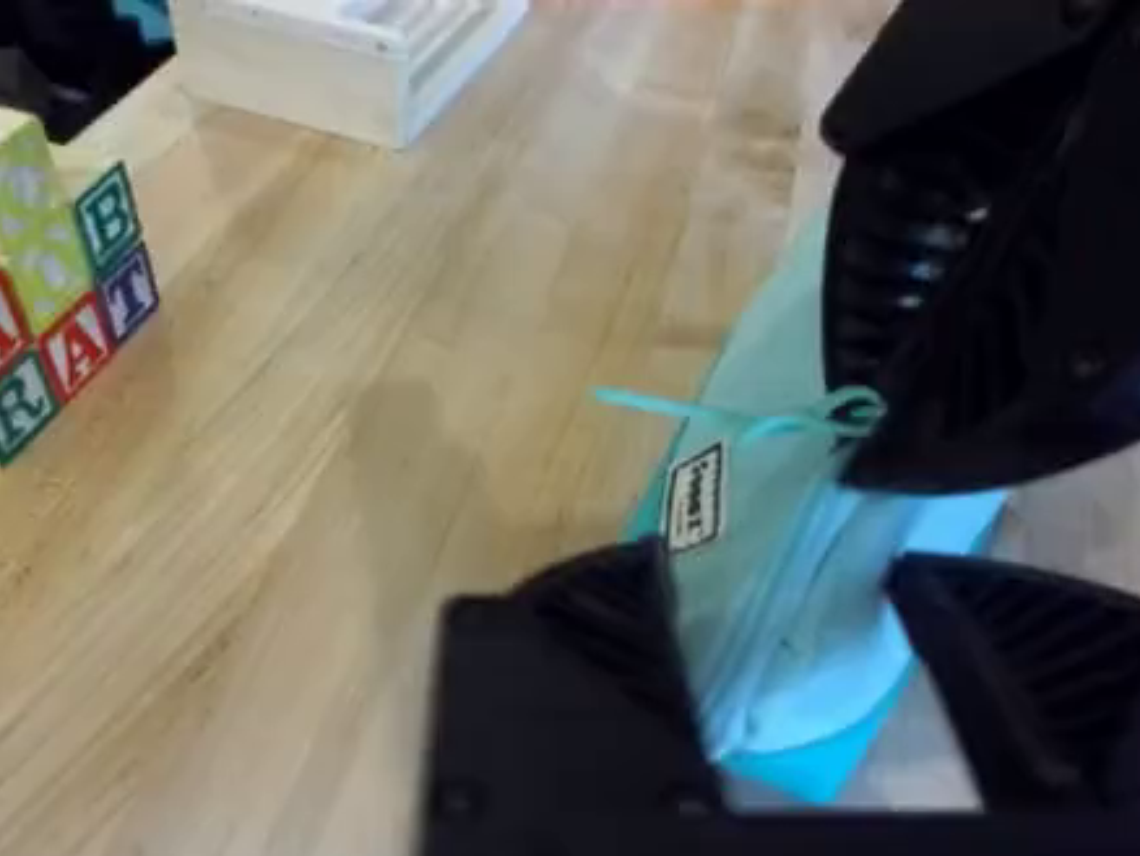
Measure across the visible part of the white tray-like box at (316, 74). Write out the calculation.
Real size ≈ 13.7 cm
Opposite edges: (183, 74), (472, 74)
Size in pixels = 472 − 183 = 289 px
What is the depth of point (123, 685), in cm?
24.9
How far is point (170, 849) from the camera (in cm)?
22.4
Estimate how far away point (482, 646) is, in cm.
13.4
